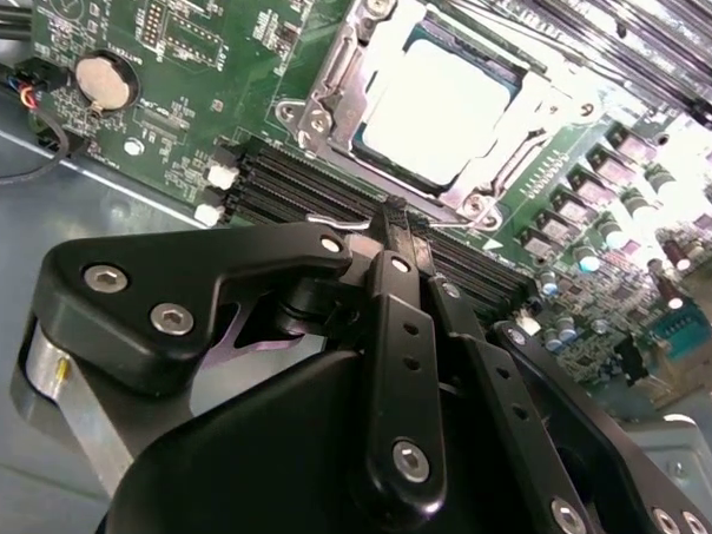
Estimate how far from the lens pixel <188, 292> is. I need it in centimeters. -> 7.8cm.
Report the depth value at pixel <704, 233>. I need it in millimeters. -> 190mm.
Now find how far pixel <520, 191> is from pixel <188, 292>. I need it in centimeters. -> 14.9cm.
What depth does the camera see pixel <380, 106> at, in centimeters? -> 16.6cm.
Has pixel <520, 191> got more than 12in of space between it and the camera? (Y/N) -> N.
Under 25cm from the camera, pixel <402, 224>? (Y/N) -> Y.
